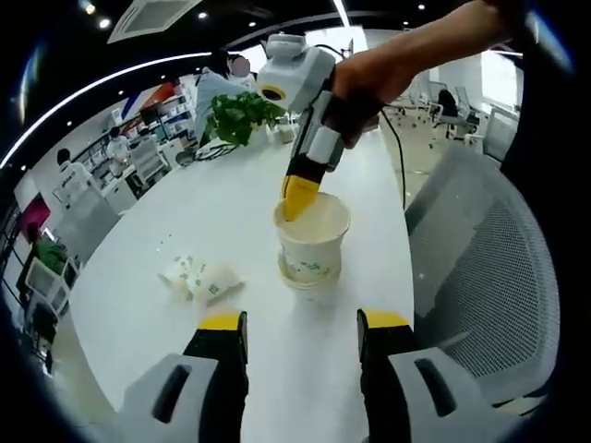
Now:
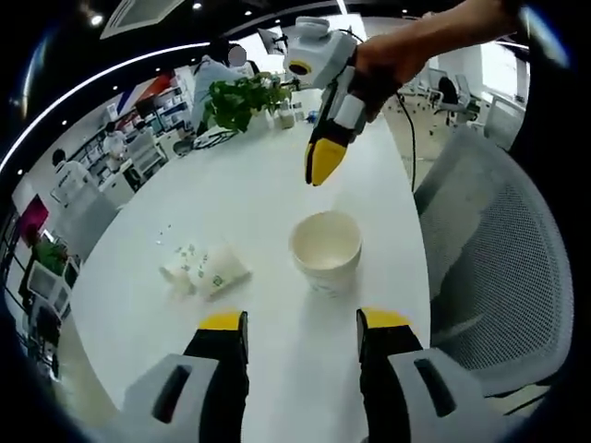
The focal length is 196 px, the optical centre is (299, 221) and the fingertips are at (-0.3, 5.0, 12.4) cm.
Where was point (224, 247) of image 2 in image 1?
[220, 259]
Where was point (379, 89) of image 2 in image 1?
[360, 113]
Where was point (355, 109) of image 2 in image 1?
[329, 141]
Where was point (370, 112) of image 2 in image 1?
[348, 139]
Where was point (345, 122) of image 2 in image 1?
[318, 156]
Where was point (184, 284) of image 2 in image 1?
[182, 291]
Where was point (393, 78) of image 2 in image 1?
[376, 100]
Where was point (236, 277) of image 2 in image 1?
[231, 286]
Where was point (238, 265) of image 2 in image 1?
[233, 276]
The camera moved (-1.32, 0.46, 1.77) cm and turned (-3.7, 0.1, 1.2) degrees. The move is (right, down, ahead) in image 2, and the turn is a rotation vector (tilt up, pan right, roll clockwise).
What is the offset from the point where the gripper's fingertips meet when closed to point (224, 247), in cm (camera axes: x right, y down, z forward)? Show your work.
Same point in image 1: (220, 259)
Lens distortion: small
Without the rotation = (220, 259) rotated by (3.7, -0.1, -1.2) degrees = (221, 248)
Disparity in x = 221 - 224 = -3 px, too small to triangulate
Estimated depth ≈ 28.4 cm
Right of the camera ≈ -11.6 cm
Down from the camera ≈ 4.1 cm
Offset = (right, down, depth) - fingertips = (-11.6, 4.1, 28.4) - (-0.3, 5.0, 12.4) = (-11.3, -0.9, 16.0) cm
Between the fingers? no
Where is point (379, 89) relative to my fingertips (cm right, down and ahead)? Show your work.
Same point in image 1: (360, 113)
Lens distortion: too large to triangulate
Estimated depth ≈ 16.8 cm
Right of the camera ≈ 8.9 cm
Down from the camera ≈ -14.7 cm
Offset = (right, down, depth) - fingertips = (8.9, -14.7, 16.8) - (-0.3, 5.0, 12.4) = (9.2, -19.7, 4.4) cm
Between the fingers? no
